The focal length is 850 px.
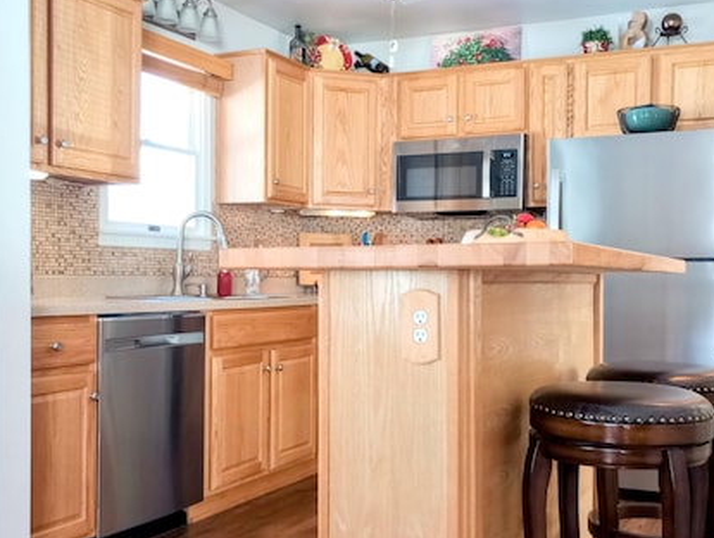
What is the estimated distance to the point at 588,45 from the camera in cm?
433

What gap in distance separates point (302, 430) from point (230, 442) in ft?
1.88

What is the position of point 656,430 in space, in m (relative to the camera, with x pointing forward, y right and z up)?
(1.66, 0.59, -0.32)

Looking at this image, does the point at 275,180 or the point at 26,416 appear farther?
the point at 275,180

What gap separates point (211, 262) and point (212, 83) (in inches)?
35.3

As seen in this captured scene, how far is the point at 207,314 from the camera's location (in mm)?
3312

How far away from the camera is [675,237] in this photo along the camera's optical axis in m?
3.66

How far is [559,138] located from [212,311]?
192cm

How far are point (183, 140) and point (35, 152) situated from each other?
1259 millimetres

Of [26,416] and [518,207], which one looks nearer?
[26,416]

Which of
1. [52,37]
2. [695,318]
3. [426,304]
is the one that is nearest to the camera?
[426,304]

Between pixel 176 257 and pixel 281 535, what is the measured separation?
1498mm

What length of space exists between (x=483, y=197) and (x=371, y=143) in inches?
28.3

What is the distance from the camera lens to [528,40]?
4.70 meters

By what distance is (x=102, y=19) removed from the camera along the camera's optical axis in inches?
129

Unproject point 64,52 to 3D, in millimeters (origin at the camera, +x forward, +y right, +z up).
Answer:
(3101, -1050, 777)

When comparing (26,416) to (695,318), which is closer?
(26,416)

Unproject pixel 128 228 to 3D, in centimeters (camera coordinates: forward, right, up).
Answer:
(380, -101, 18)

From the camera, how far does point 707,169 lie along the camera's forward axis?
3.60m

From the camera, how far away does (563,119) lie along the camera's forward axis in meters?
4.31

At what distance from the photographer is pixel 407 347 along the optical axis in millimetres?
1692

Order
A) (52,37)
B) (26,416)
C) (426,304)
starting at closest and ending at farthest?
(426,304) < (26,416) < (52,37)

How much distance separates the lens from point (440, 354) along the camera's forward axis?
166 cm
